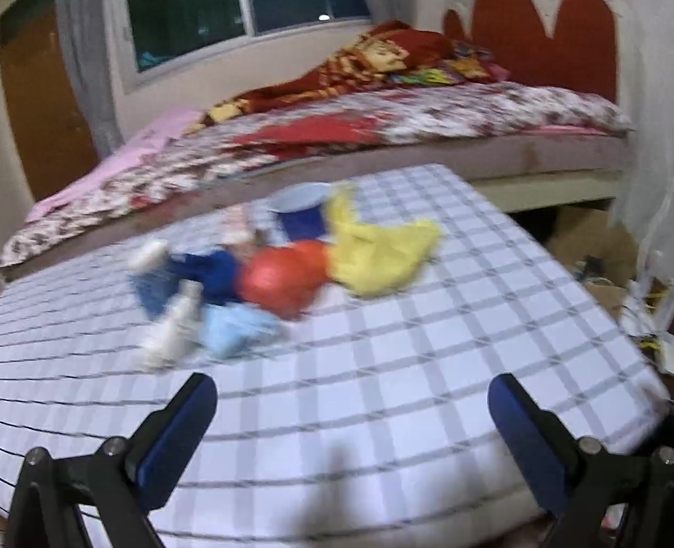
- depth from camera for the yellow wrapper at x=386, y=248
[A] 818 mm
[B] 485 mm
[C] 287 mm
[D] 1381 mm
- [C]
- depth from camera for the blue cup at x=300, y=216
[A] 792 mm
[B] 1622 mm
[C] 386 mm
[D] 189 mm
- [C]
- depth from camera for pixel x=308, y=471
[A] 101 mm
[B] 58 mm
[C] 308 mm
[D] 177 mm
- [D]
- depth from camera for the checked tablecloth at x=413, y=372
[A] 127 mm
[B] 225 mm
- [B]
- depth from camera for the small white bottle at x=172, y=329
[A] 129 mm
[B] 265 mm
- [B]
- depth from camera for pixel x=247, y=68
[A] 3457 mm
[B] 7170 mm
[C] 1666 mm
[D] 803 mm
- [C]
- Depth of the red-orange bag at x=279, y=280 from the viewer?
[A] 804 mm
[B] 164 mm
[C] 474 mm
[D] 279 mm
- [D]
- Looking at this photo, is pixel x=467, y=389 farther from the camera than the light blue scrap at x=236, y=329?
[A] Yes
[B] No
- [B]
